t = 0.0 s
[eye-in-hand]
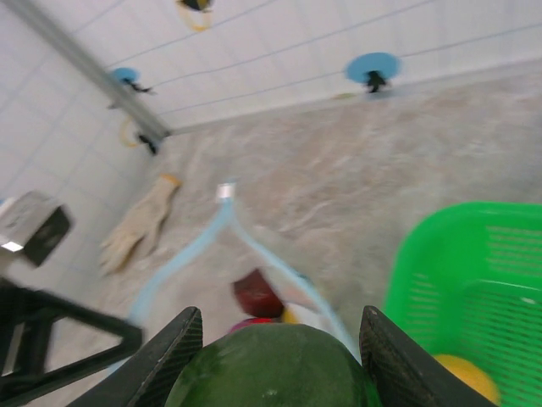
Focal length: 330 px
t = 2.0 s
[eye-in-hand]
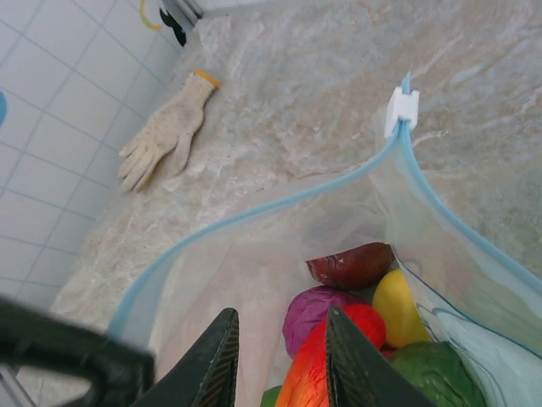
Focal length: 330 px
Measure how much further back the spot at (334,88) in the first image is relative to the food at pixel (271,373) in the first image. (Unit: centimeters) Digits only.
53.3
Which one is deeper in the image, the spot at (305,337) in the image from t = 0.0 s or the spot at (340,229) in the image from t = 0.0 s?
spot at (340,229) in the image from t = 0.0 s
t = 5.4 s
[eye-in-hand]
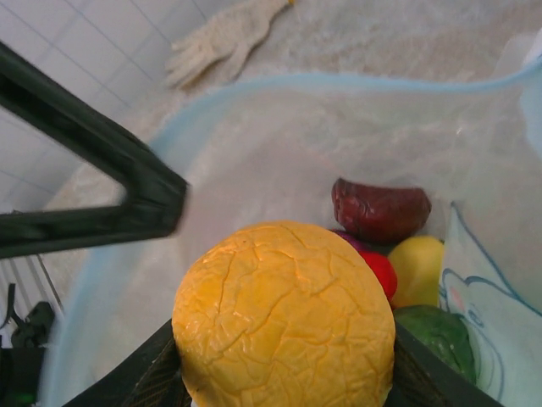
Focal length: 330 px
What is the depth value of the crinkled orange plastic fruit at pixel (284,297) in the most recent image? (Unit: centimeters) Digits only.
6.9
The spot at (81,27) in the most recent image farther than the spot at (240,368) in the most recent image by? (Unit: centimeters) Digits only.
44.3
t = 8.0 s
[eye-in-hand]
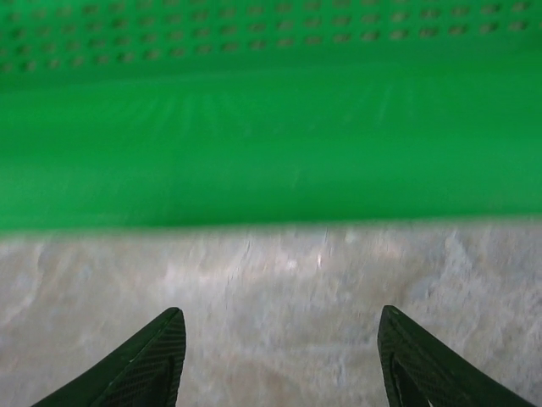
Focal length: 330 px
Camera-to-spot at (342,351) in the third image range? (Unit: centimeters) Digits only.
6.4
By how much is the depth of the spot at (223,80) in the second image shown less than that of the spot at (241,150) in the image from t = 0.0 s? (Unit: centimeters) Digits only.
11.4
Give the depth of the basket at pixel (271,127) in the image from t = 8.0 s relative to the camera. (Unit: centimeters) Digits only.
15.0
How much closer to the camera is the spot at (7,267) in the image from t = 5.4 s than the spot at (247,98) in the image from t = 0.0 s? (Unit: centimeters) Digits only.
16.3
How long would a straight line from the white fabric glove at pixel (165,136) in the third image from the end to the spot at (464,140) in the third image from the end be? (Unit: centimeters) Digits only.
43.1
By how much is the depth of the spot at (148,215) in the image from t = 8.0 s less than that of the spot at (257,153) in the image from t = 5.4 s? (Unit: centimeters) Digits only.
25.2
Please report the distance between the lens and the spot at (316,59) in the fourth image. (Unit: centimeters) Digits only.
14.3
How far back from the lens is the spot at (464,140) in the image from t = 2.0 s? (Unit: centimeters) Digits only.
32.6
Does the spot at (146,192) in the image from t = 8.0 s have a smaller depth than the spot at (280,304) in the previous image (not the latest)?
No
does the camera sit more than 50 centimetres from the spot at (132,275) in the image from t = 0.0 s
Yes
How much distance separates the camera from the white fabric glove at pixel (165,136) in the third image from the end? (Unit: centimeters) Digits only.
54.6
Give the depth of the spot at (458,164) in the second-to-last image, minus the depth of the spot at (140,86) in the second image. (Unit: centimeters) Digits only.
-33.0
